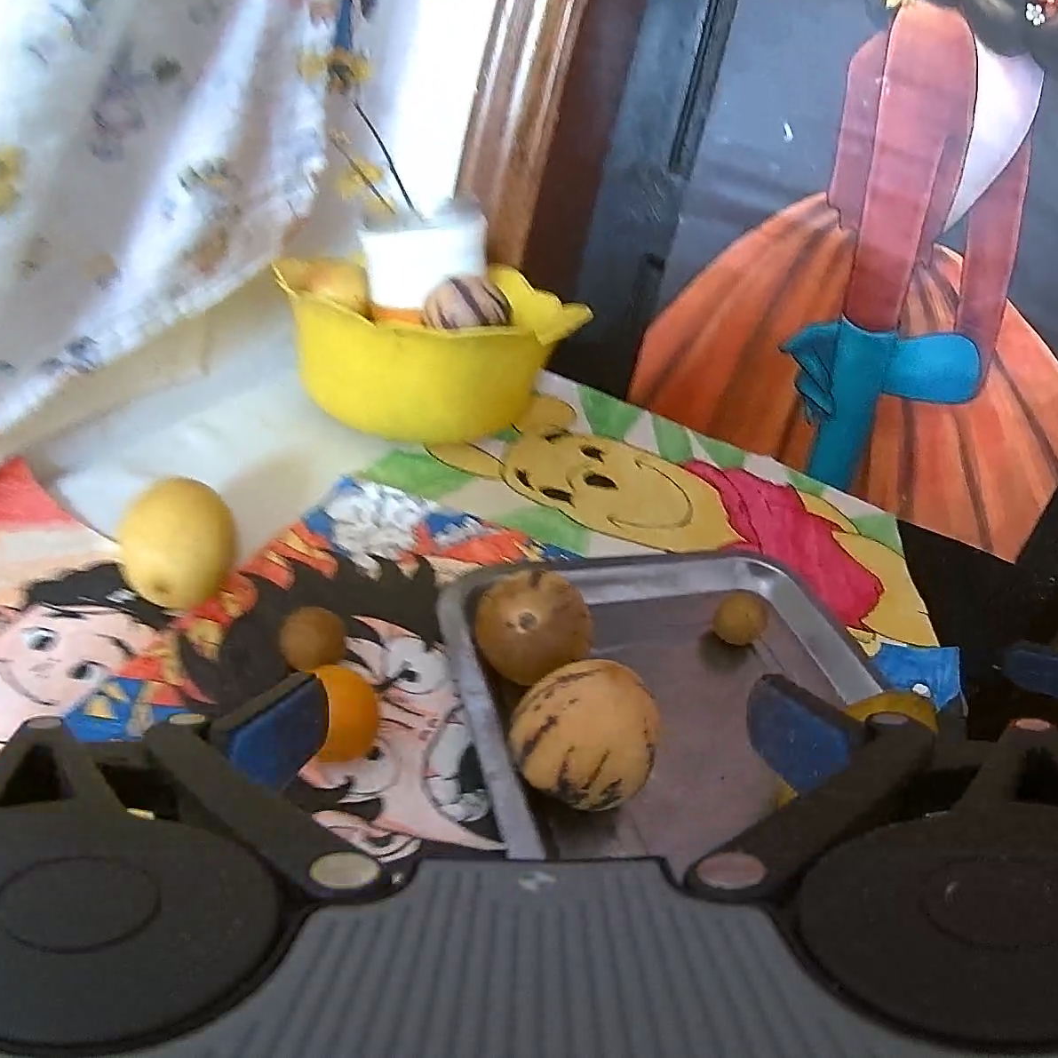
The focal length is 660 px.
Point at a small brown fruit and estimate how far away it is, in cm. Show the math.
Pixel: (739, 619)
Opposite edges: (733, 646), (747, 593)
Span in pixels = sqrt((747 - 733)^2 + (646 - 593)^2) = 55 px
Real span: about 2.8 cm
Distance from the camera = focal length * real span / span in pixels = 660 * 2.8 / 55 = 33.6 cm
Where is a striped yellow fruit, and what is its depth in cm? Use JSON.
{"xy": [584, 735], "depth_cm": 21.0}
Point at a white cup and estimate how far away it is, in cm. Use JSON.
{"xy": [426, 255], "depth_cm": 37.5}
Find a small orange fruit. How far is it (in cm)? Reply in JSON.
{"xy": [346, 712], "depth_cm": 21.4}
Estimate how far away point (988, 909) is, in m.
0.042
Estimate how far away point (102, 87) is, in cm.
21.2
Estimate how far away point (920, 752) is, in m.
0.082
